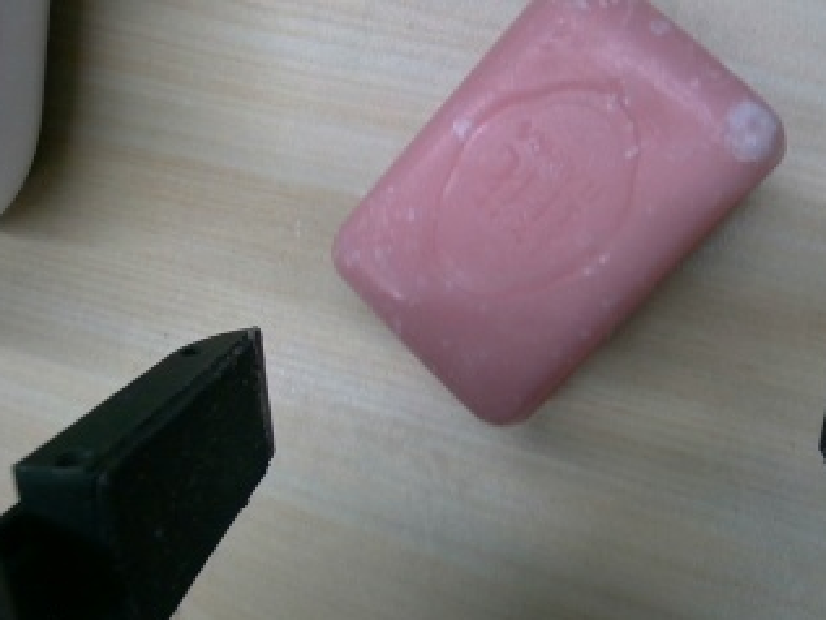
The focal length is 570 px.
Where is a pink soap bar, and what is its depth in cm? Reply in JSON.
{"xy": [600, 141], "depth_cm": 9.7}
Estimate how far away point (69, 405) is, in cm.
16.3
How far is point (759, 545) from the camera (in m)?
0.13
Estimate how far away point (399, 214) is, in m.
0.11
